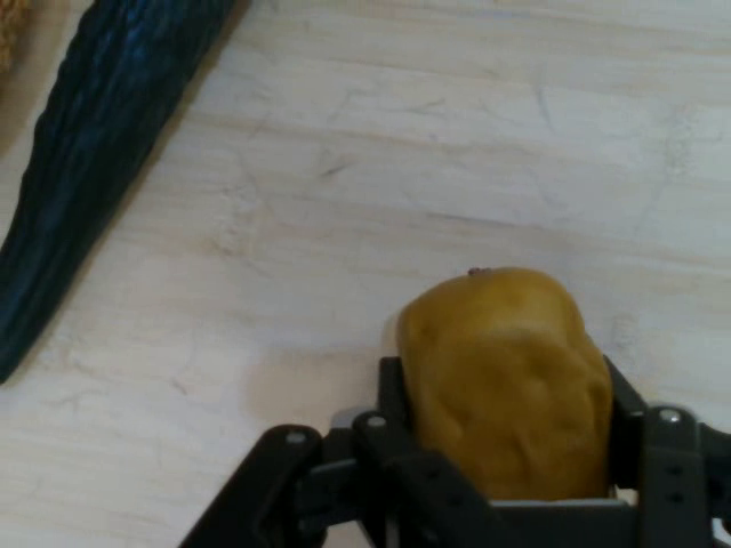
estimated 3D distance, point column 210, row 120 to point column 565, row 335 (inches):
5.8
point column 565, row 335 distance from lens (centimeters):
15.7
